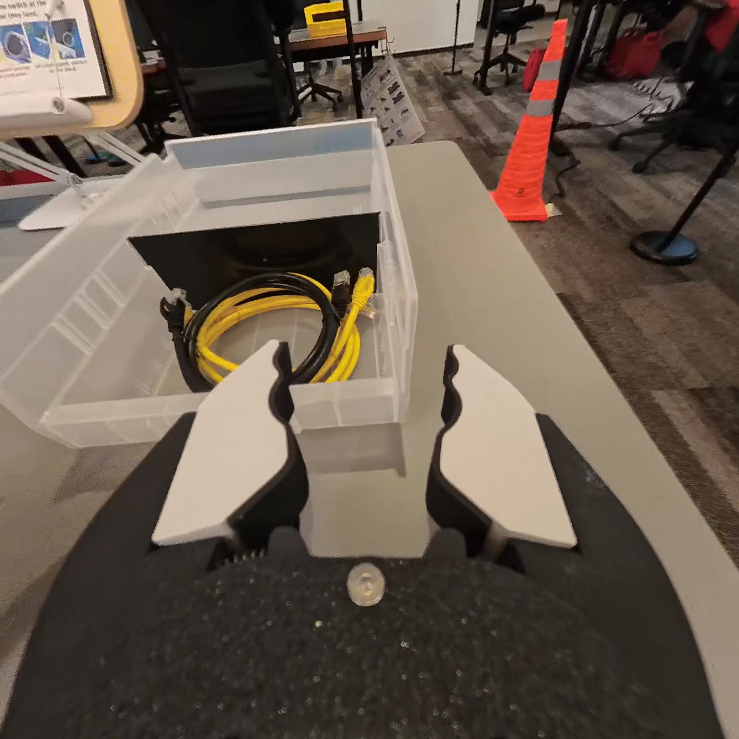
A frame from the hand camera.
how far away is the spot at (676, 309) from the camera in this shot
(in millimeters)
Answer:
1168 mm
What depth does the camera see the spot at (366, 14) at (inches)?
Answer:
171.7 in
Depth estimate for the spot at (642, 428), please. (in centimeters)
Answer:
19.1 cm
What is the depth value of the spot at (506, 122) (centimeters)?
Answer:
264.0 cm
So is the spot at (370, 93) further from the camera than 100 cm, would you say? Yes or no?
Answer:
Yes
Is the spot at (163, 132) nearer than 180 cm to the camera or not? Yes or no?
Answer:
No
